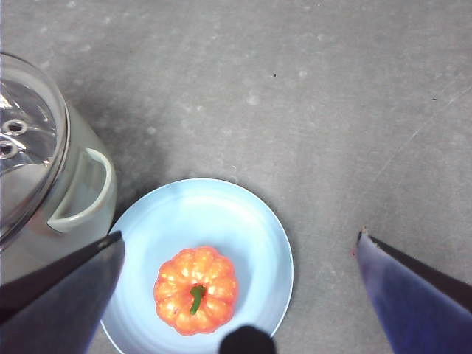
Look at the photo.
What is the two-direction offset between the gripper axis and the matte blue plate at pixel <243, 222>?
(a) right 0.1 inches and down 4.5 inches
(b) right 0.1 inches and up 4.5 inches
(a) right 0.1 inches and down 4.5 inches
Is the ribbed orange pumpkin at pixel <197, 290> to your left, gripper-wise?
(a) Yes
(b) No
(a) Yes
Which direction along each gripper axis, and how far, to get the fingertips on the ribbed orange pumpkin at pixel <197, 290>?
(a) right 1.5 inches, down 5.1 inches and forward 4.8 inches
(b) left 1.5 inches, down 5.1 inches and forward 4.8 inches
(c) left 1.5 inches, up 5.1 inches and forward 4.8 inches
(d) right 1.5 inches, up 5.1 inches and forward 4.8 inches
(b) left 1.5 inches, down 5.1 inches and forward 4.8 inches
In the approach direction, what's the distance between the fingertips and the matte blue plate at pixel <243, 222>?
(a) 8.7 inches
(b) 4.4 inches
(a) 8.7 inches
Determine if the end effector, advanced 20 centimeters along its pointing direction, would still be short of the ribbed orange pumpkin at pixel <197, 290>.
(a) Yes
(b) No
(b) No
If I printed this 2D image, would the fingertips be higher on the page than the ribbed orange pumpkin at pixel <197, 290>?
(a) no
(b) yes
(b) yes
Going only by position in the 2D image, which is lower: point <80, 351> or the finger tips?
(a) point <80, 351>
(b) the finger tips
(a) point <80, 351>
